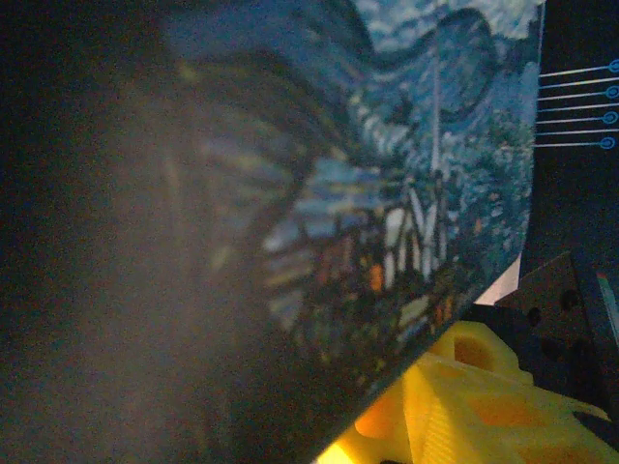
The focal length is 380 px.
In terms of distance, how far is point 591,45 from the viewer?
56.1 centimetres

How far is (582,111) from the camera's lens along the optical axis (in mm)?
569

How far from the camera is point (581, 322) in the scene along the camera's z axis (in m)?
0.11

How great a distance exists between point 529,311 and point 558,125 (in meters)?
0.59

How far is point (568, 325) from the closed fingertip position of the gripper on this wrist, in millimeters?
80

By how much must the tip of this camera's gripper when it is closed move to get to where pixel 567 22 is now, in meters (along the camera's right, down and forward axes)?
(0.399, -0.358, 0.485)

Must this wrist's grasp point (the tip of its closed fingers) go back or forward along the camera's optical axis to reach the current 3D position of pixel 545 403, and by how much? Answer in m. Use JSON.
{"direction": "back", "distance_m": 0.028}

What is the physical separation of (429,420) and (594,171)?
649mm

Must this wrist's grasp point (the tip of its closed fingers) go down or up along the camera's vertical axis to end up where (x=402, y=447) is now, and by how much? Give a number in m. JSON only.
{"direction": "down", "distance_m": 0.017}

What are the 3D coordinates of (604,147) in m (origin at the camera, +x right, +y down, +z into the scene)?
(0.439, -0.125, 0.554)

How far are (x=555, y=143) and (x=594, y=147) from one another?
0.05m

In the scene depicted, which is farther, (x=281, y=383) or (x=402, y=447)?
(x=402, y=447)

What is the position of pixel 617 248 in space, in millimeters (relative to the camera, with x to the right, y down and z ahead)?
(453, 26, 547)

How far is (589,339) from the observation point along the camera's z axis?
10.5 cm

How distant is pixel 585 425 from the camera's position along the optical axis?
0.192ft

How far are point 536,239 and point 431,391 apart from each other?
64.2cm

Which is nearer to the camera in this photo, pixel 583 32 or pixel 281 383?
pixel 281 383

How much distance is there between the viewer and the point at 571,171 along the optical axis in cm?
58.0

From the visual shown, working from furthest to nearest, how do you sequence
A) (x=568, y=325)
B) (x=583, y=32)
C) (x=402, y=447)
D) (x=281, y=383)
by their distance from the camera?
(x=583, y=32)
(x=568, y=325)
(x=402, y=447)
(x=281, y=383)

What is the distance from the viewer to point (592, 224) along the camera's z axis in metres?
0.56

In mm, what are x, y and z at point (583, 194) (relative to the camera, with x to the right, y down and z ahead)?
(420, -56, 570)

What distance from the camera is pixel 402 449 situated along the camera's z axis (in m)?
0.09

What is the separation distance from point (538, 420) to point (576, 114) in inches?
26.31

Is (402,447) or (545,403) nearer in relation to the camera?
(545,403)

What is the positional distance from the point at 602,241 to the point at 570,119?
0.19m

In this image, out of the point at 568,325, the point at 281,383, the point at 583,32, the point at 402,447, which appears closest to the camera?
the point at 281,383

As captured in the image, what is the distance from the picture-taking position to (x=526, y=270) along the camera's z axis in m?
0.62
